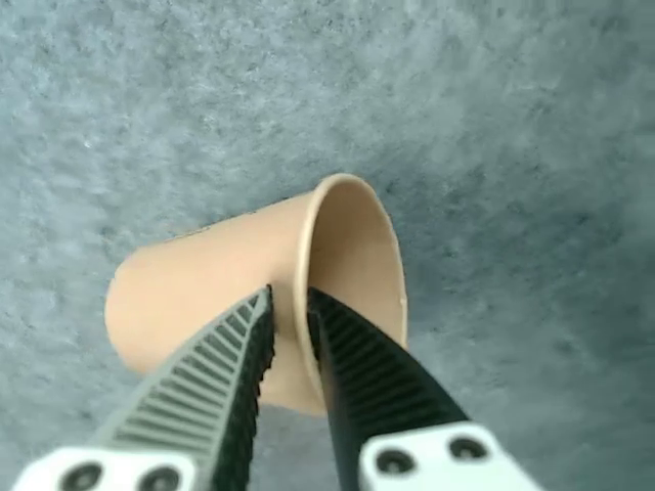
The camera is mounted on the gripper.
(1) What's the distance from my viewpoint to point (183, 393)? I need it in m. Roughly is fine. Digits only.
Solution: 0.09
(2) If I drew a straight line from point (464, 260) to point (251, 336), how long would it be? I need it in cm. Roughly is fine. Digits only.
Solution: 10
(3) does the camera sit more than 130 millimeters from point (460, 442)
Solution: No.
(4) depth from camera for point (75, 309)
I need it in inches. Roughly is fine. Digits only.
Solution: 8
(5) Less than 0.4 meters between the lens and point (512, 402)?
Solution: Yes.
